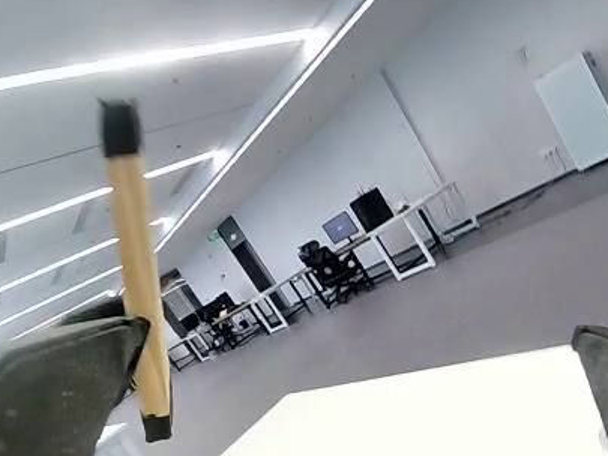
If I drew a straight line from point [446, 372] to point [451, 426], how long would it be in inches? Format: JSON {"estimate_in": 5.2}
How far is point [451, 426] beyond point [125, 335] as seen from the camera in inches? Format: JSON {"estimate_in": 12.6}
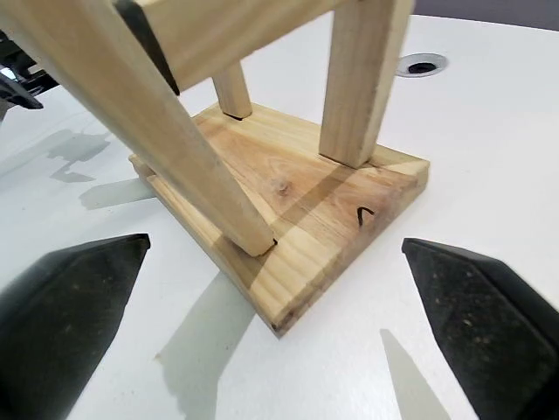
If I drew a straight line from point [214, 247] to point [434, 405], how long would it be in inches? Format: JSON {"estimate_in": 5.3}
How far is point [196, 266] beyond point [434, 405] as seen from the camera in inches? Format: JSON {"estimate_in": 2.9}
